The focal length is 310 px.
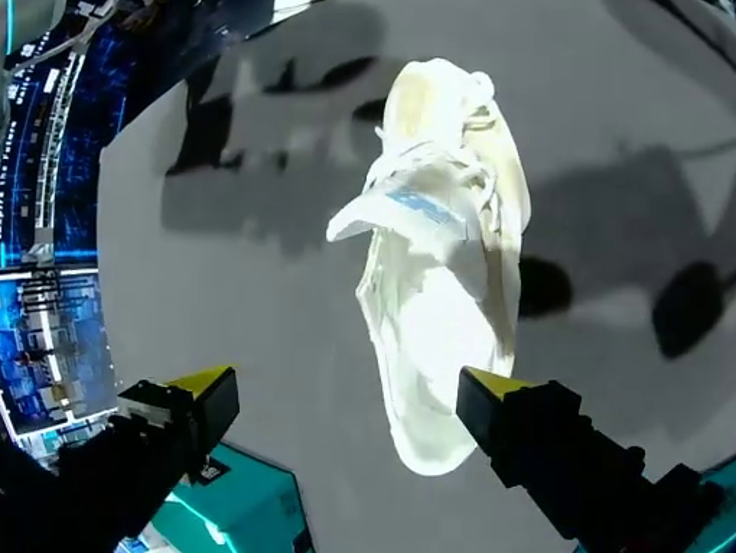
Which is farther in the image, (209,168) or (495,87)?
(209,168)

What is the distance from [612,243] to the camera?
0.620 ft

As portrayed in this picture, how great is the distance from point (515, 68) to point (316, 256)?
0.261 metres

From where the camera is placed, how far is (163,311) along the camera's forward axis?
42.1 cm

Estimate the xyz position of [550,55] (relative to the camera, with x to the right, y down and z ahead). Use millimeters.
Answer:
(168, -196, 184)

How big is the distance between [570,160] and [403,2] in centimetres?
23.8

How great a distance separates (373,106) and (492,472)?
1.241 ft

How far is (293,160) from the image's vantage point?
0.294m

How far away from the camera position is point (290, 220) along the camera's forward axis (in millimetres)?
302

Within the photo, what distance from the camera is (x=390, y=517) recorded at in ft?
0.958

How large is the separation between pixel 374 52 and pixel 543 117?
0.175 meters

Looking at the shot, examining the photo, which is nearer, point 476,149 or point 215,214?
point 476,149

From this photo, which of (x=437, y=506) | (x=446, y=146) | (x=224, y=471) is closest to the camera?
(x=446, y=146)

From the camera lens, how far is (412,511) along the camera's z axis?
11.03 inches

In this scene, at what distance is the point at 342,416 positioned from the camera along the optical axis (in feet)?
0.988

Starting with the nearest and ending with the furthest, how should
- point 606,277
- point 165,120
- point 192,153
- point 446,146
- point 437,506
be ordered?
point 446,146, point 606,277, point 437,506, point 192,153, point 165,120

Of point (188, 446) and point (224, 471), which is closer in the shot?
point (188, 446)

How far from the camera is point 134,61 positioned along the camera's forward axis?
149.3 cm

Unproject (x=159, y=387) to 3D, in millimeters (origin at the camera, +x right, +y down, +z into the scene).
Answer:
(-58, 32, 67)

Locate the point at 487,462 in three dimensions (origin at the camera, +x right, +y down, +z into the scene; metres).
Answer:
(0.118, 0.185, 0.244)

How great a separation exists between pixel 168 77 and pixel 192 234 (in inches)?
82.06

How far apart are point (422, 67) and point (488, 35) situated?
0.111 metres

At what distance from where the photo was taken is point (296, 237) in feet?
0.986
